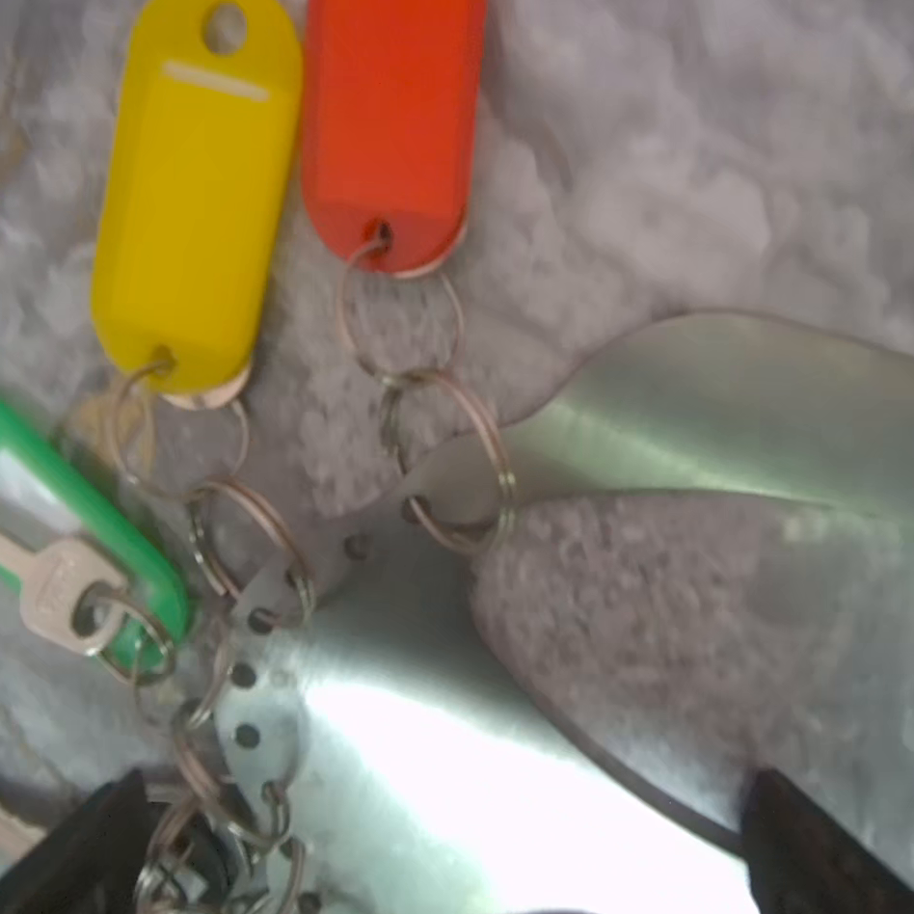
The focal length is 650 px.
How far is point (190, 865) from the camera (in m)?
0.11
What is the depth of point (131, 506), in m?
0.10
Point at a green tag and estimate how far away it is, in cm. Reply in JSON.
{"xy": [15, 482], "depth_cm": 9.6}
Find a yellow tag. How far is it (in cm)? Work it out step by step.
Location: (192, 183)
Endpoints: (109, 173), (283, 200)
Apparent size = √((283 − 109)² + (200 − 173)²) = 176 px
True size ≈ 2.2 cm
Distance from the camera = focal length × true size / apparent size = 650 × 2.2 / 176 = 8.1 cm
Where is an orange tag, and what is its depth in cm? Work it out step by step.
Location: (391, 63)
Endpoints: (305, 66), (480, 76)
Apparent size = √((480 − 305)² + (76 − 66)²) = 175 px
True size ≈ 2.1 cm
Distance from the camera = focal length × true size / apparent size = 650 × 2.1 / 175 = 7.8 cm
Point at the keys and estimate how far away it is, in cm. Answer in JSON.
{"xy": [47, 578], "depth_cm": 9.8}
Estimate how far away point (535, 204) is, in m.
0.08
